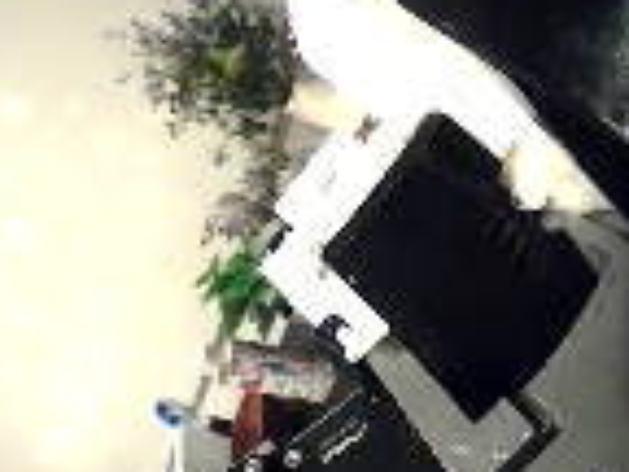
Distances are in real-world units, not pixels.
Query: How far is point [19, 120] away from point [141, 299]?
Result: 51.7 cm
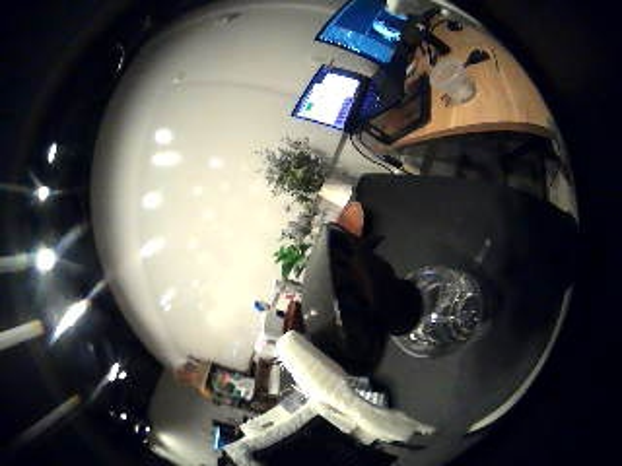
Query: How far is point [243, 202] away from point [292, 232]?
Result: 30.3 cm
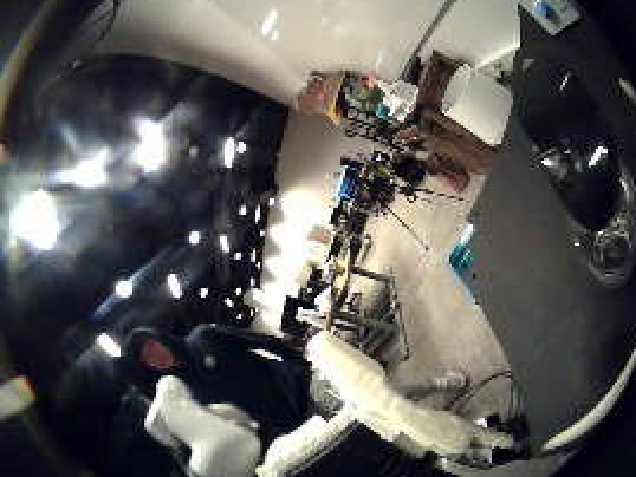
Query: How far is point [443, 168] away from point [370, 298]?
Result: 259.4 cm
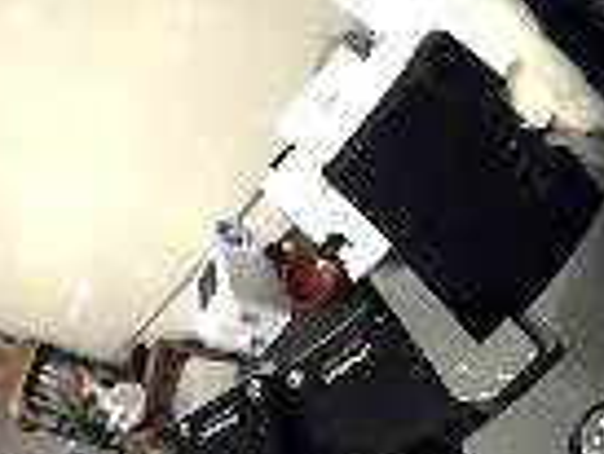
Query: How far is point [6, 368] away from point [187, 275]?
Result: 170.3 cm
